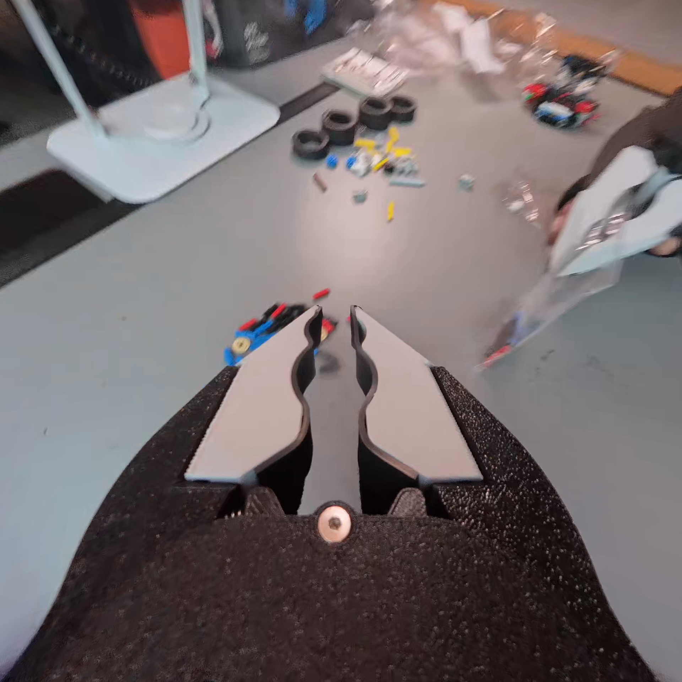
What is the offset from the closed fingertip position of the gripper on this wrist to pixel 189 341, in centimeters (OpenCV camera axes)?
(-12.1, 1.5, 7.5)

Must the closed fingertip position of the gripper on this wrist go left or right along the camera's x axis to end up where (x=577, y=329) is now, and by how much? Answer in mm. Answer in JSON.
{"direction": "right", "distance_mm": 212}

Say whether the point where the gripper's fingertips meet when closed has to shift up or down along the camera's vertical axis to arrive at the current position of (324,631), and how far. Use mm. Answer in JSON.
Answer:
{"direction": "down", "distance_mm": 55}

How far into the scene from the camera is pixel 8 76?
149.9cm

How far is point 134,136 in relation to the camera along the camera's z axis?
12.60 inches

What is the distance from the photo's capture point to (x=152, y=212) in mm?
284

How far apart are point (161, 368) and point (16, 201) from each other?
24.6cm

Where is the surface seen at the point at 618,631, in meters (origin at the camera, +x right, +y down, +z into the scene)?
(0.042, 0.044, 0.043)

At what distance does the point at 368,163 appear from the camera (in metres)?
0.34

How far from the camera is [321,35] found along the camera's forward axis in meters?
0.45

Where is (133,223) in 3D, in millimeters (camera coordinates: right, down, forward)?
(-201, -113, 277)

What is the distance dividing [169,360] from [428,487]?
8.61 inches

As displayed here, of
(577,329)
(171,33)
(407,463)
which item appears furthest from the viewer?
(171,33)

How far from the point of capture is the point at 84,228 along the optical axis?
0.27 meters

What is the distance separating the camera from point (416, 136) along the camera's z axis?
14.59 inches

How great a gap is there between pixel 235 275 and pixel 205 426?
0.690 feet

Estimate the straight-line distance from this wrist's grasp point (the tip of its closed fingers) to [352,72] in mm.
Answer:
450

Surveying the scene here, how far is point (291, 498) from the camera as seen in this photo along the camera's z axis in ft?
0.60

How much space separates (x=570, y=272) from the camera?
0.21 metres

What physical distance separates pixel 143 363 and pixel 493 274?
1.034 ft

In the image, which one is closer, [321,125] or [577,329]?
[577,329]

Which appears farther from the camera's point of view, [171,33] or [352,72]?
[171,33]

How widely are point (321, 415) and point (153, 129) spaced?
1.209 ft

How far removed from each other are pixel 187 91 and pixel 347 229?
302mm

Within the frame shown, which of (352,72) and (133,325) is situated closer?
(133,325)

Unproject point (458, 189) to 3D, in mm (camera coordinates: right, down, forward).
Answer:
(135, -174, 330)

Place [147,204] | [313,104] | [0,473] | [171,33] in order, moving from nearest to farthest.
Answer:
[0,473], [147,204], [313,104], [171,33]
